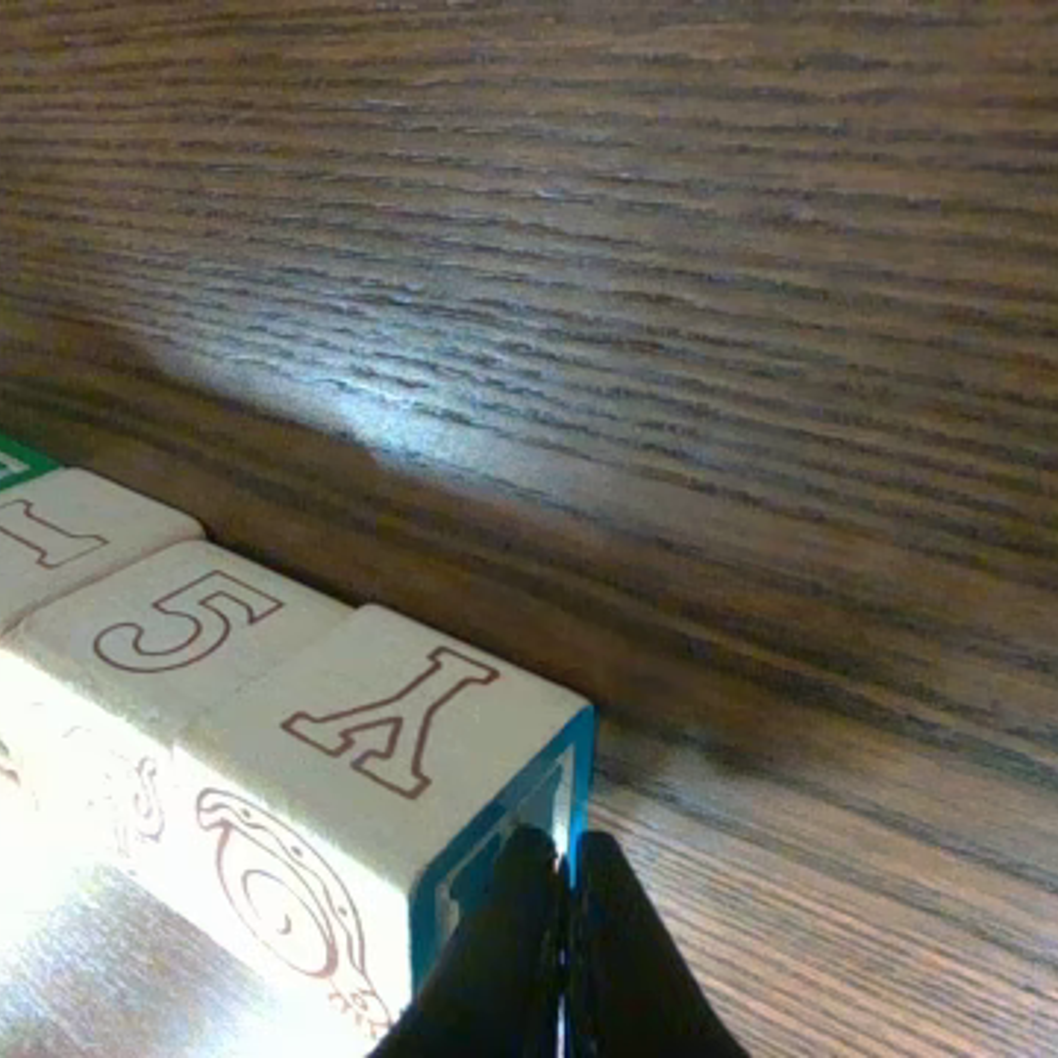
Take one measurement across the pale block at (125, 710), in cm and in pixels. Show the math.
Physical size ~ 3.9 cm
Edges: (54, 827), (223, 552)
Apparent size = sqrt((223 - 54)**2 + (827 - 552)**2) = 323 px
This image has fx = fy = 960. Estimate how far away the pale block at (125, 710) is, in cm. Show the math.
Distance = focal length * physical size / apparent size = 960 * 3.9 / 323 = 11.6 cm
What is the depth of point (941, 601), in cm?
7.6
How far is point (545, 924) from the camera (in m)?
0.074
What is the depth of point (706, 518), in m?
0.085
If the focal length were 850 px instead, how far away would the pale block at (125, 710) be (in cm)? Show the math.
Distance = focal length * physical size / apparent size = 850 * 3.9 / 323 = 10.3 cm
